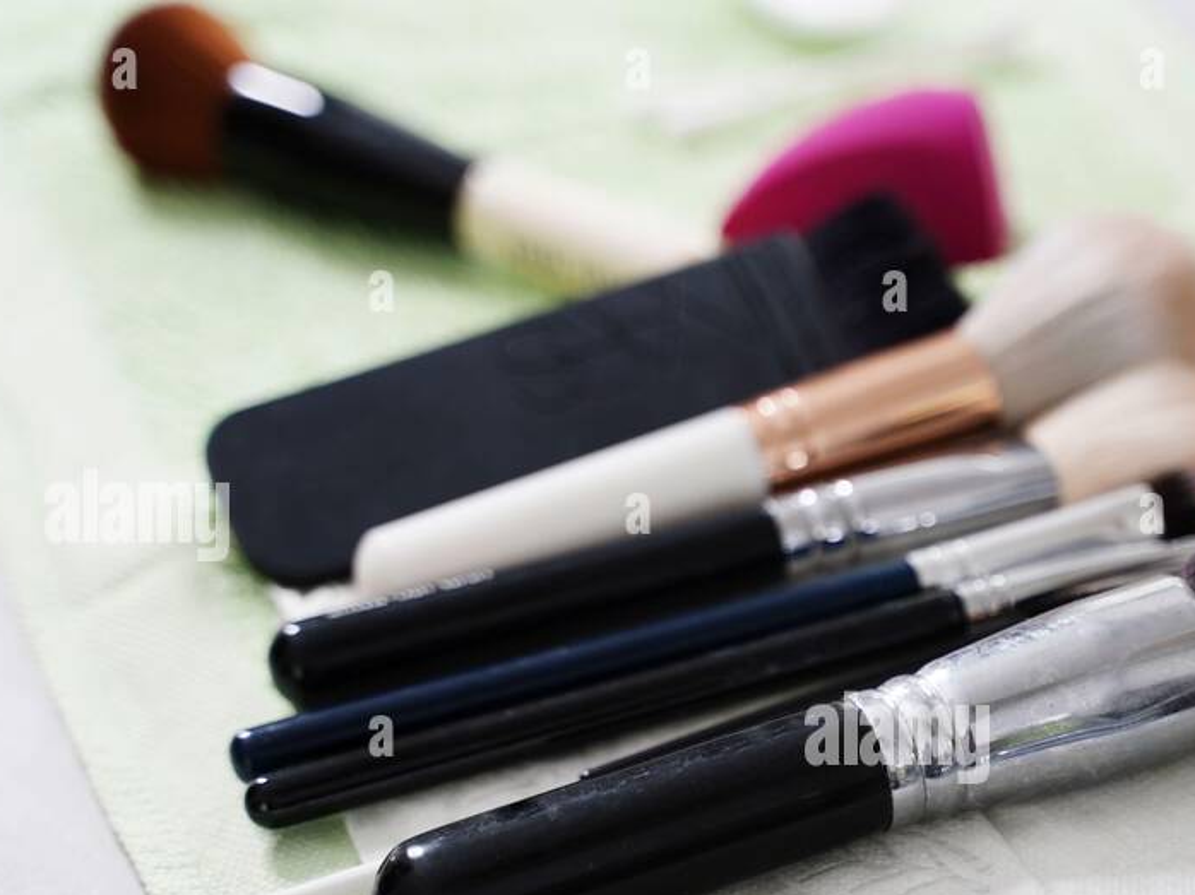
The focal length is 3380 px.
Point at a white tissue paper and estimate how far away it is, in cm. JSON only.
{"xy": [1106, 890], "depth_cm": 46.9}
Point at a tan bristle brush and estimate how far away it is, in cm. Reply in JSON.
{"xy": [843, 409], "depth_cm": 52.9}
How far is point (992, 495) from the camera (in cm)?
51.9
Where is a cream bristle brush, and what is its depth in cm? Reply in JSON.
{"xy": [778, 538], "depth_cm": 51.3}
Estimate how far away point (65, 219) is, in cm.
60.7
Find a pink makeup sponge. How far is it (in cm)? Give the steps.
Position in the image: (887, 163)
Edge pixels: (750, 183), (995, 165)
Size in pixels = sqrt((995 - 750)**2 + (183 - 165)**2) = 246 px
True size ~ 4.2 cm
Depth = focal length * true size / size in pixels = 3380 * 4.2 / 246 = 57.7 cm
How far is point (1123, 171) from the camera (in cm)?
62.2
